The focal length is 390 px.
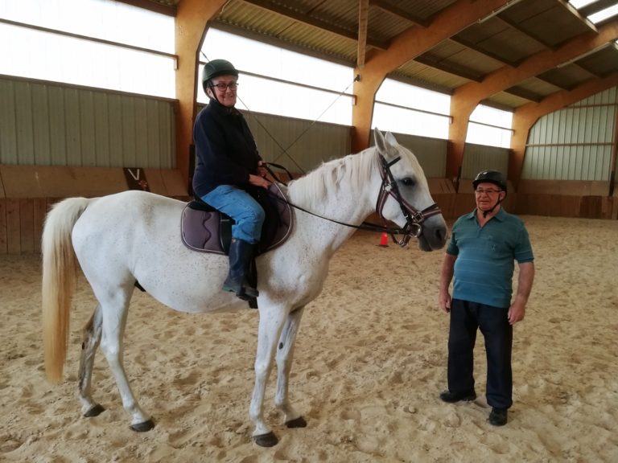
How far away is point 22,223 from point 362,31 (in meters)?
7.46

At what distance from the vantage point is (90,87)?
26.9ft

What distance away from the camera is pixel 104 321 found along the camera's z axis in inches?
104

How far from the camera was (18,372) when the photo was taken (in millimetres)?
3209

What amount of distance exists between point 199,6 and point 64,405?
26.8 feet

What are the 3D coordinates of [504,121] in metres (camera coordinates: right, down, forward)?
(9.71, -5.47, 19.50)

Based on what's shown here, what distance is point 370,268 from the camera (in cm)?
761

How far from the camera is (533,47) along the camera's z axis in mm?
13930

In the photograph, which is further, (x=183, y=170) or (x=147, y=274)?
(x=183, y=170)

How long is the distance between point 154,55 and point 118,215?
7.59m

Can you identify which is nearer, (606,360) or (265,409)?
(265,409)

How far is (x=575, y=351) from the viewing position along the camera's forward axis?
388cm

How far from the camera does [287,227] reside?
2439 mm

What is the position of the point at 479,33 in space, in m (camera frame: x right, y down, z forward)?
(5.50, -6.38, 12.59)

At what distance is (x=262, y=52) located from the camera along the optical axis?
1043 cm

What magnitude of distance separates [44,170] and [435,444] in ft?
27.7

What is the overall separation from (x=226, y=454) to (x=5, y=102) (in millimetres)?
8052

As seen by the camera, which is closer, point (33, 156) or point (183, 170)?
point (33, 156)

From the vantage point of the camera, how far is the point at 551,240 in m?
11.2

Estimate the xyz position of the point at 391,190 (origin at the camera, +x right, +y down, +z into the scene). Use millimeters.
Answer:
(486, -239, 2307)

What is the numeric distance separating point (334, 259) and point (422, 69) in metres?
9.46

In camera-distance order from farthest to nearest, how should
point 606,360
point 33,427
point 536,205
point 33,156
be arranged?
point 536,205 > point 33,156 > point 606,360 > point 33,427

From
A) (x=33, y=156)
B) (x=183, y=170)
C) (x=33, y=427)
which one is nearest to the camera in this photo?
(x=33, y=427)
